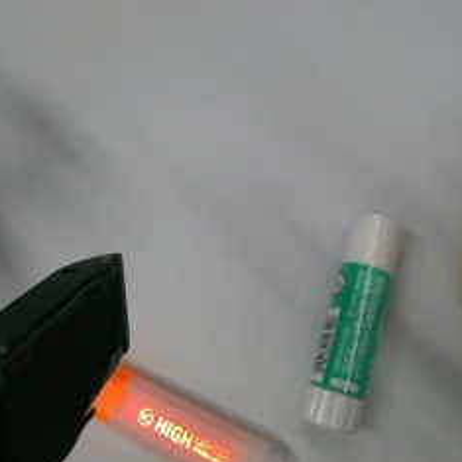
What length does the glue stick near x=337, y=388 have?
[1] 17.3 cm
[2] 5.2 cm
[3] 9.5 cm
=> 3
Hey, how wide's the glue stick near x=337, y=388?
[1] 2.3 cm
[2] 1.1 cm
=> 1
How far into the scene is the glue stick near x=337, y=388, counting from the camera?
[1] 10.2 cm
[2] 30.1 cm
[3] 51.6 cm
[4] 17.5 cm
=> 4
